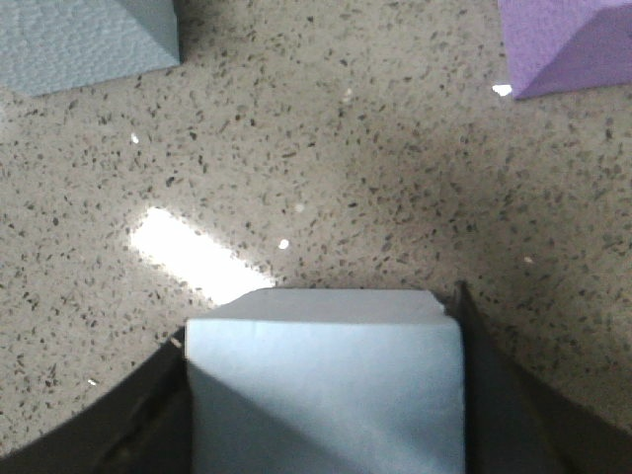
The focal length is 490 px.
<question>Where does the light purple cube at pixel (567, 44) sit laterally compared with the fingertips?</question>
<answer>2.3 inches right</answer>
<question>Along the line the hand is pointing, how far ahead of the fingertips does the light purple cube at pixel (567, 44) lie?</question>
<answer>1.1 inches</answer>
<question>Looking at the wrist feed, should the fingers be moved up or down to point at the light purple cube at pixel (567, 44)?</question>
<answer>Up</answer>
